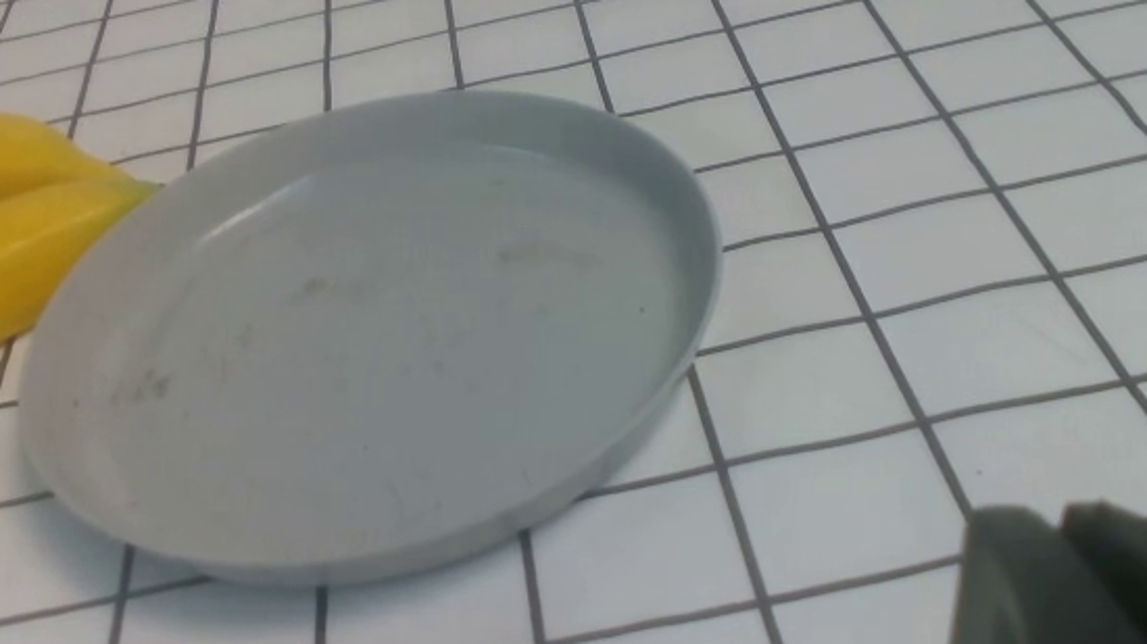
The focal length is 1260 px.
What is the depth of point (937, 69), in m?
0.412
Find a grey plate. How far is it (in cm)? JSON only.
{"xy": [374, 347], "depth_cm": 35.3}
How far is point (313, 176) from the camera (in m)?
0.414
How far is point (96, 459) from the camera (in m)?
0.335
